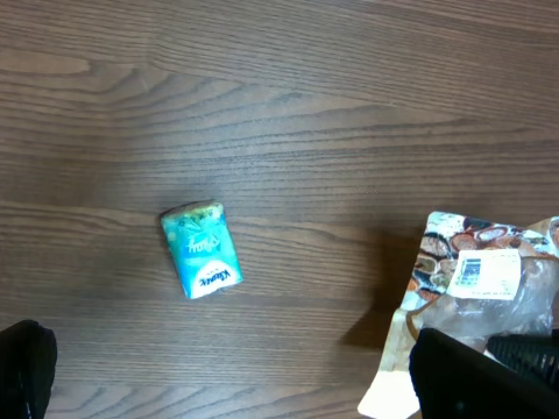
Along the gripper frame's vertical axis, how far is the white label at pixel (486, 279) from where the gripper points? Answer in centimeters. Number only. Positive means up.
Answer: -9
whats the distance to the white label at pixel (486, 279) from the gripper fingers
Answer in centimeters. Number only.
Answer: 25
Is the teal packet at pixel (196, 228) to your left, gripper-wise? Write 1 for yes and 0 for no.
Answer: 1
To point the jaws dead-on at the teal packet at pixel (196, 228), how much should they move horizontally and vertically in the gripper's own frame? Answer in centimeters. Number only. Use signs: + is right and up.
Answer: [-3, -8]
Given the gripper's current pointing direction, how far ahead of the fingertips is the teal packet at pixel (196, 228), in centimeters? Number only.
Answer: 20
